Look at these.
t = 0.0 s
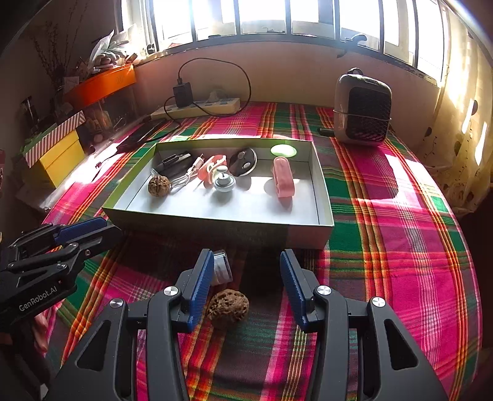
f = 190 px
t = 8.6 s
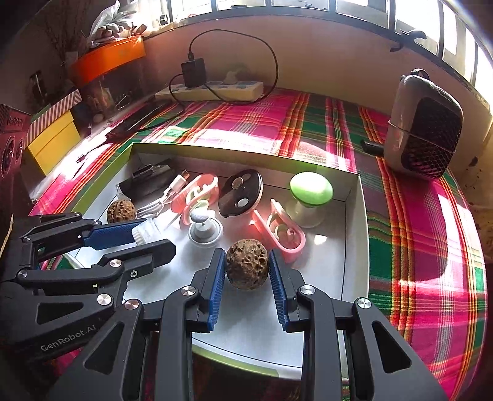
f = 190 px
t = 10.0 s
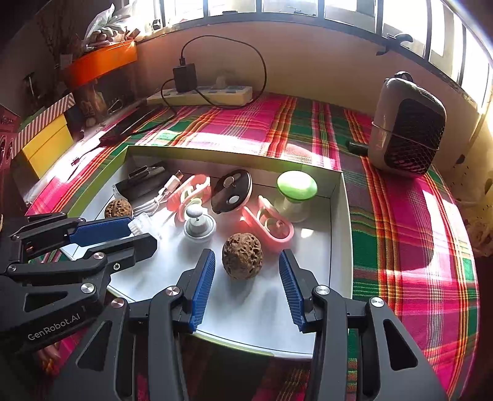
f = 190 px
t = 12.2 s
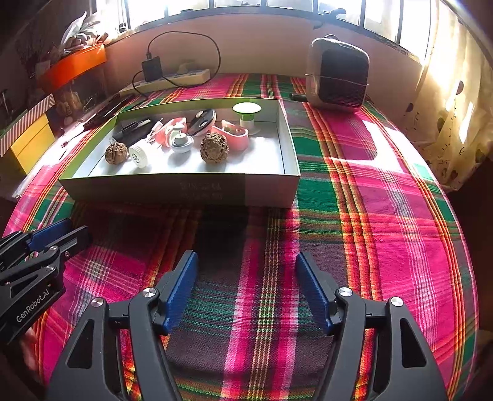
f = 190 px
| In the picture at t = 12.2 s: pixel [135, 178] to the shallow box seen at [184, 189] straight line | 4.1 cm. |
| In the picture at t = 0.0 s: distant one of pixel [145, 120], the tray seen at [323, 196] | Pixel [145, 120]. |
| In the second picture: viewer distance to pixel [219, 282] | 9.4 cm. |
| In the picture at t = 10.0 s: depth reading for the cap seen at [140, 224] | 12.9 cm. |
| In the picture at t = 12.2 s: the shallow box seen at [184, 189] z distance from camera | 13.6 cm. |
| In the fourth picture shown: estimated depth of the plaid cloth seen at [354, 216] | 14.5 cm. |
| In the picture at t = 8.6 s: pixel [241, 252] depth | 10.9 cm. |
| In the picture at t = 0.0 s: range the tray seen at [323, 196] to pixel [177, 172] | 19.6 cm. |
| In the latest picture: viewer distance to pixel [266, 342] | 9.1 cm. |
